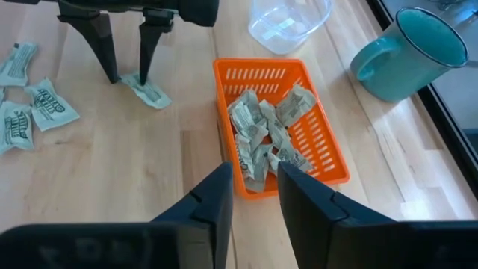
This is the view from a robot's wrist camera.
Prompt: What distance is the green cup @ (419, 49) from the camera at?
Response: That's 29.9 cm.

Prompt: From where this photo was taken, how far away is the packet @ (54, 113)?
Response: 24.1 cm, roughly.

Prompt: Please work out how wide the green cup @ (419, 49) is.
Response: roughly 9.3 cm

